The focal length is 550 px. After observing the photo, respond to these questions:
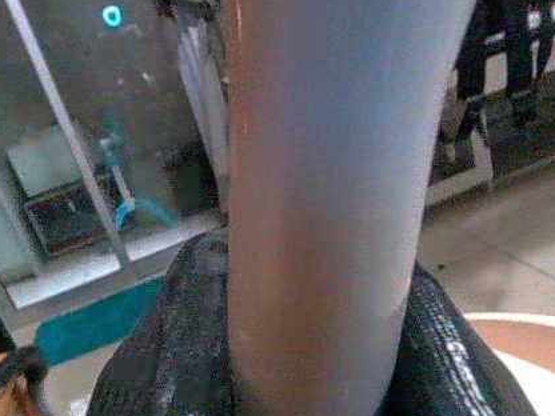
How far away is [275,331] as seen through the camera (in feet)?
0.192

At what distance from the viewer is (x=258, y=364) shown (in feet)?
0.200

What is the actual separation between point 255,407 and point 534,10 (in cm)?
106.9

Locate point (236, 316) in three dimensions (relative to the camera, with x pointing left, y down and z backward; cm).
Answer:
(0.5, 1.2, -6.1)

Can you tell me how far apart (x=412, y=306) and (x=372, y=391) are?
11 mm

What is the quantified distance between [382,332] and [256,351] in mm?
14

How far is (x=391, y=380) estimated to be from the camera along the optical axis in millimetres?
63

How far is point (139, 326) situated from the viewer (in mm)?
68

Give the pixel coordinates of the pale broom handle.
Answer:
(322, 131)

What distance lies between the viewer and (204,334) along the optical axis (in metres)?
0.062

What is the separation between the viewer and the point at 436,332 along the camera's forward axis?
0.206 feet

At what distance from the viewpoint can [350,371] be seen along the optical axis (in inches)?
2.34

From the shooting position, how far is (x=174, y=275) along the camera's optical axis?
0.237ft

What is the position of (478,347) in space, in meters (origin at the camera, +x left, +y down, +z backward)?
(-0.023, 0.016, -0.065)
